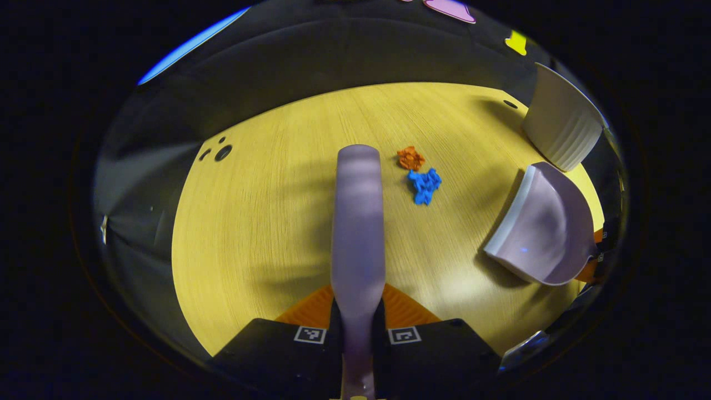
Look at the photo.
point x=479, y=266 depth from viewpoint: 16 centimetres.
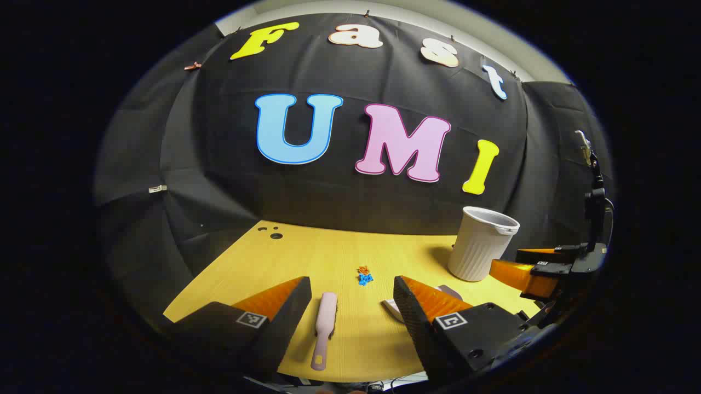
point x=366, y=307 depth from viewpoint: 37 centimetres.
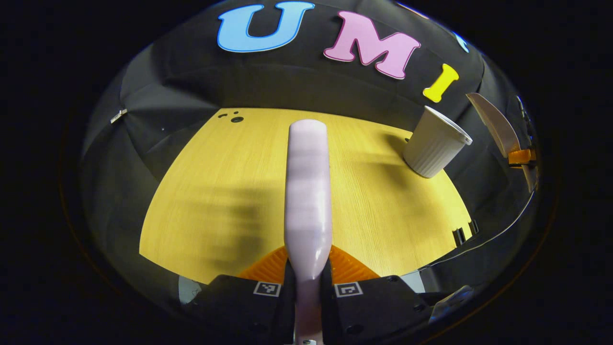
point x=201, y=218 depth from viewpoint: 28 centimetres.
